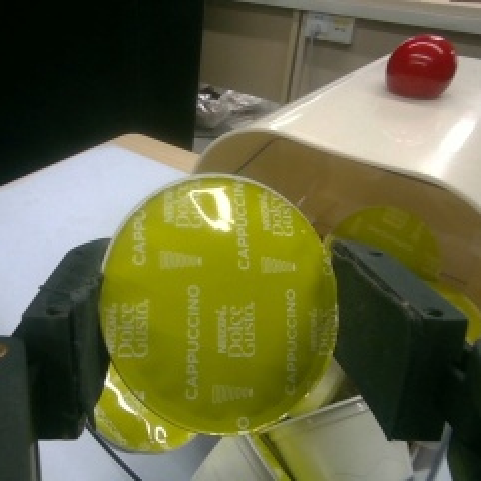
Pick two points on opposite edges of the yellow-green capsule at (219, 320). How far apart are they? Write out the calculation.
Real size ≈ 5.2 cm
Edges: (219, 175), (219, 433)
Apparent size = 433 − 175 = 258 px
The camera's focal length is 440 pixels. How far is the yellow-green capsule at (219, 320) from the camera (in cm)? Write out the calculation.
Distance from the camera = focal length × real size ÷ apparent size = 440 × 5.2 ÷ 258 = 8.9 cm
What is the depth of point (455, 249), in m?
0.19
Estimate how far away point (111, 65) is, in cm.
122.5
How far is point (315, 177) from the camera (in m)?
0.24
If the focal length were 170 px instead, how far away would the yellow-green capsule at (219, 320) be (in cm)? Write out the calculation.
Distance from the camera = focal length × real size ÷ apparent size = 170 × 5.2 ÷ 258 = 3.4 cm
